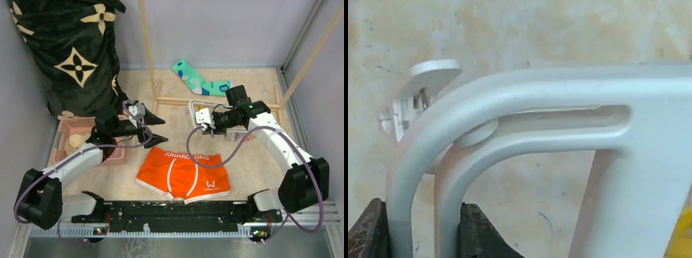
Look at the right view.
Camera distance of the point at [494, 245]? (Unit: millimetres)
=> 108
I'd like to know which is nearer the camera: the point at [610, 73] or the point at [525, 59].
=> point at [610, 73]
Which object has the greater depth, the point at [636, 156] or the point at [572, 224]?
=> point at [572, 224]
